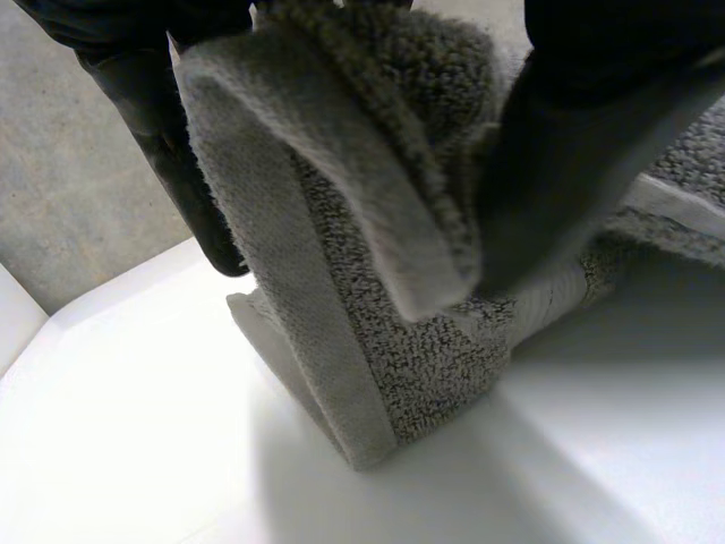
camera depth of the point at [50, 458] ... 10 inches.
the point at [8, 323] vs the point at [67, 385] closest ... The point at [67, 385].
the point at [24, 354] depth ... 20 inches.
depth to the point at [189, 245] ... 24 inches.
